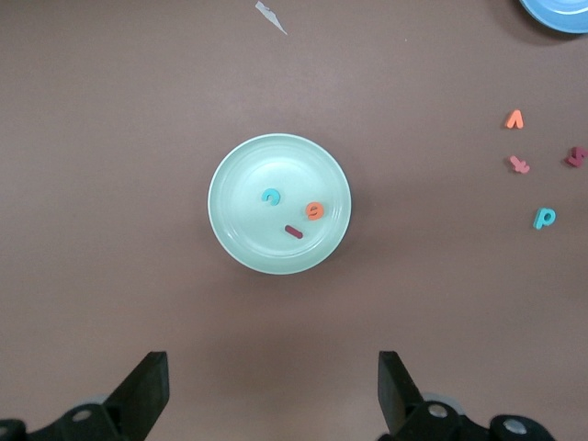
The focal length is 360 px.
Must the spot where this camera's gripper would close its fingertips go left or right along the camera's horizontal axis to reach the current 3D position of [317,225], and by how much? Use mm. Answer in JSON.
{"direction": "right", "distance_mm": 40}

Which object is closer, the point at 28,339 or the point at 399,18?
the point at 399,18

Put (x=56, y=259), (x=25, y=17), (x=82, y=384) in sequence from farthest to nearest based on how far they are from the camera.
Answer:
(x=82, y=384), (x=56, y=259), (x=25, y=17)

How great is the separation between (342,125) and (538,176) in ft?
0.981

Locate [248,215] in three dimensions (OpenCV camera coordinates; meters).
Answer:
(-0.070, -0.013, 0.513)

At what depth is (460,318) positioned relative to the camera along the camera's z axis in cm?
56.3

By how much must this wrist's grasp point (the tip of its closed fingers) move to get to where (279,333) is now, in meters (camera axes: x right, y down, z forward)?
(-0.017, 0.109, 0.399)

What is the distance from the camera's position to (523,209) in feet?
1.726

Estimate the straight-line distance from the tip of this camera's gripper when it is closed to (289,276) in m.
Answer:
0.379

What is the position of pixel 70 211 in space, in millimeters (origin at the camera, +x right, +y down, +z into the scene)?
(-330, -19, 515)

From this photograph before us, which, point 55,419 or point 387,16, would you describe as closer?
point 387,16

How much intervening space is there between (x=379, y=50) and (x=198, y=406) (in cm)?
61.5

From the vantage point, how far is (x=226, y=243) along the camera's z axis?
504 mm

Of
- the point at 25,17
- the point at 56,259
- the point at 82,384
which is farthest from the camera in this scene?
the point at 82,384

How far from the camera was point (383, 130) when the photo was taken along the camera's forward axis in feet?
1.635

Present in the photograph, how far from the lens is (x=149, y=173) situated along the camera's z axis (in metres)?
0.505

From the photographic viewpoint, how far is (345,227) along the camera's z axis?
0.498 m

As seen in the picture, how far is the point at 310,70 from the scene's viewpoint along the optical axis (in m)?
0.479

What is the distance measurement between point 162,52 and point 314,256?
0.346 metres

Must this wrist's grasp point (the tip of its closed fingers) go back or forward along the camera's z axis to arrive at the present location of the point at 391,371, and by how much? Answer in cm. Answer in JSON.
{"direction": "back", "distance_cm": 3.5}

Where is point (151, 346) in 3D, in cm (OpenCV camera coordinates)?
(-23.3, 19.5, 56.5)

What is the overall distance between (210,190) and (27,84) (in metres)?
0.285

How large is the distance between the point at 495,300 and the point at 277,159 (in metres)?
0.406

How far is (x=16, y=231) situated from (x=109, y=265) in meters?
0.141

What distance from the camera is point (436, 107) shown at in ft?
1.616

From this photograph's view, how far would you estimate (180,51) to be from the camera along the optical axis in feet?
1.546
